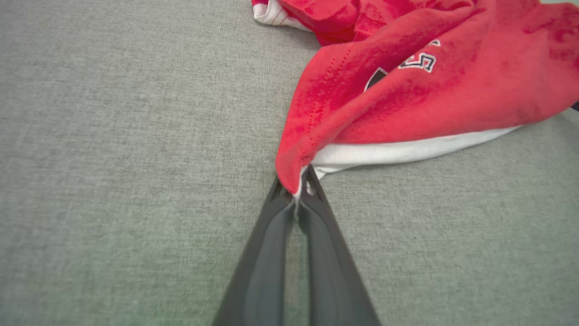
what is distance of point x=391, y=45 to the camera 11.5 centimetres
Point x=406, y=19 — depth? 11.6 centimetres
What's the camera depth reading for point x=478, y=291? 9.3 centimetres
At what distance from the camera does point x=223, y=55 appear? 13.3 centimetres
Which is nearer to the camera, would you say: point x=326, y=260 or point x=352, y=90? point x=326, y=260
distance from point x=326, y=260 to point x=427, y=42? 12.8 centimetres
does point x=427, y=42 exceed 26 centimetres in distance from the camera
(Y/N) N
How far from point x=223, y=55 is point x=352, y=90? 8.0 centimetres
